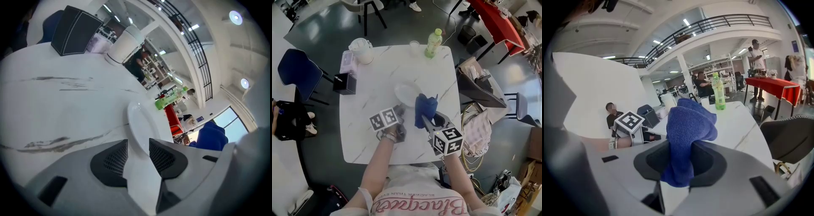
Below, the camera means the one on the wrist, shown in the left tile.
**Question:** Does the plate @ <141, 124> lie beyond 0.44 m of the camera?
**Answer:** no

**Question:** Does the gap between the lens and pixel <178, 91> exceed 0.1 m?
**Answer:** yes

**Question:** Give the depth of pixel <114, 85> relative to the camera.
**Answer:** Roughly 0.18 m from the viewpoint.

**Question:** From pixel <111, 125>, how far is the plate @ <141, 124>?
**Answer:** Close to 0.09 m.

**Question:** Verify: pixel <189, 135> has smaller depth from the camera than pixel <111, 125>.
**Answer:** no

